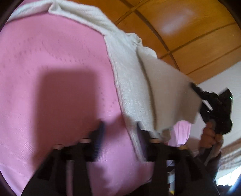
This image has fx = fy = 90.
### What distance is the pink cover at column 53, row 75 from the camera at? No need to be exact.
The estimated depth of the pink cover at column 53, row 75 from the camera is 11 centimeters.

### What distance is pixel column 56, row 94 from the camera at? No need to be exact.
The estimated depth of pixel column 56, row 94 from the camera is 10 centimeters.

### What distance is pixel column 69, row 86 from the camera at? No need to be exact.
The estimated depth of pixel column 69, row 86 from the camera is 12 centimeters.

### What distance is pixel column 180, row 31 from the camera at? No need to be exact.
The estimated depth of pixel column 180, row 31 from the camera is 36 centimeters.

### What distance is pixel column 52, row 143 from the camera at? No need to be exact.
The estimated depth of pixel column 52, row 143 from the camera is 8 centimeters.

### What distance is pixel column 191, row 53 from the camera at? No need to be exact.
The estimated depth of pixel column 191, row 53 from the camera is 51 centimeters.

